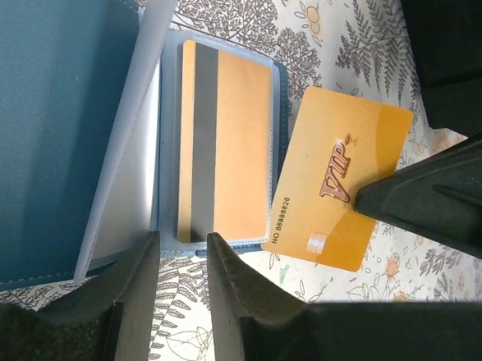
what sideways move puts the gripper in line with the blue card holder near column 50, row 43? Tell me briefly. Best guess: 47 mm left.
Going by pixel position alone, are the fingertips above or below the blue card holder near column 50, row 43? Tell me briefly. The fingertips appear below the blue card holder near column 50, row 43 in the photo.
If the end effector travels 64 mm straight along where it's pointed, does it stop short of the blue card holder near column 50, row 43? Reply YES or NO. NO
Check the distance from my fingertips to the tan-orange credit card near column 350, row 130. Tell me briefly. Around 97 mm, I'd say.
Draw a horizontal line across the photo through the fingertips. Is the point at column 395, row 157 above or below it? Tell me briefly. In the photo, the point at column 395, row 157 is above the fingertips.
